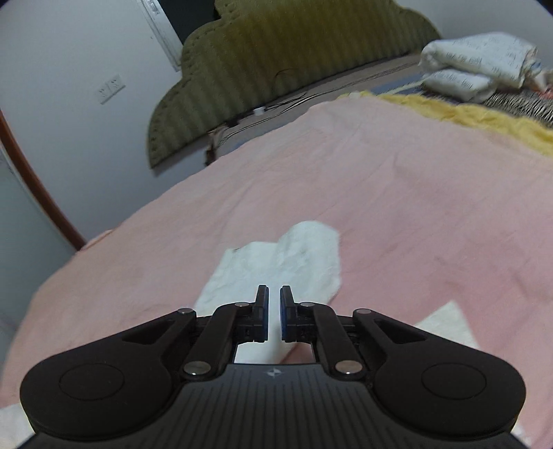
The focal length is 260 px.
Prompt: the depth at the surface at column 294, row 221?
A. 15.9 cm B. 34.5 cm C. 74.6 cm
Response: B

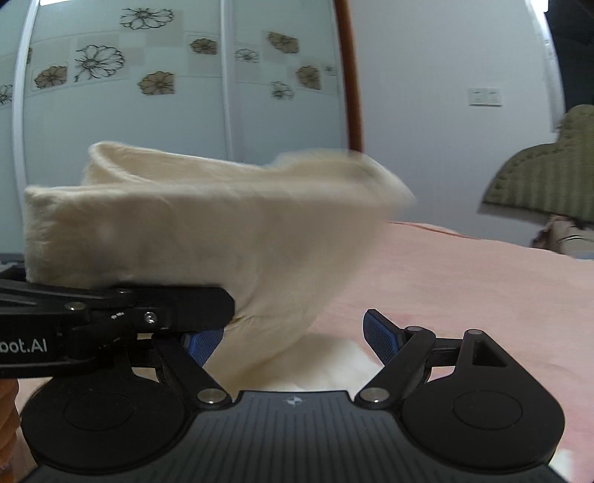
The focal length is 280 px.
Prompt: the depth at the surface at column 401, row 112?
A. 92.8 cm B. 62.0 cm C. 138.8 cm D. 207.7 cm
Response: C

